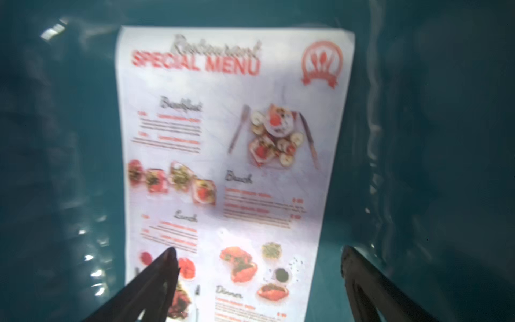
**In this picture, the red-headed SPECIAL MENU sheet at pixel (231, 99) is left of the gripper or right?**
left

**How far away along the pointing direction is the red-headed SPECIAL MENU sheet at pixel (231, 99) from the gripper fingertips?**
1.7 inches

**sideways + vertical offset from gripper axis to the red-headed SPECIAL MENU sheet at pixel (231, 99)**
left by 0.6 inches; up by 2.7 inches

